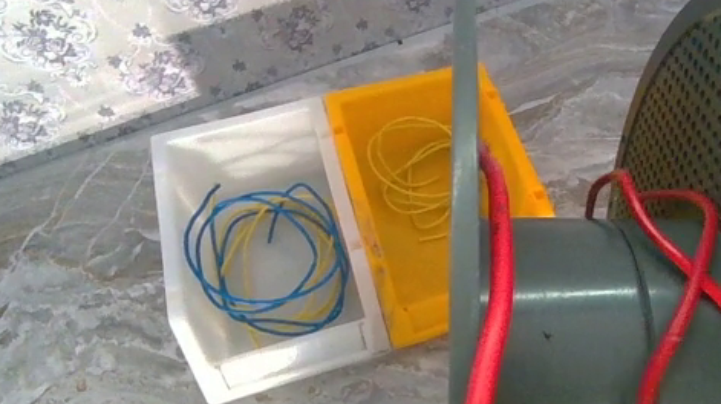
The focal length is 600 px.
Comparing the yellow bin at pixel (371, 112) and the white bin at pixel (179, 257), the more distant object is the yellow bin.
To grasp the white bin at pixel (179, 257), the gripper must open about 12.0 cm.
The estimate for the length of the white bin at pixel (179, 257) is 18.5 cm.
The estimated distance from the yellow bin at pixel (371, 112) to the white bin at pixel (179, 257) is 16.6 cm.
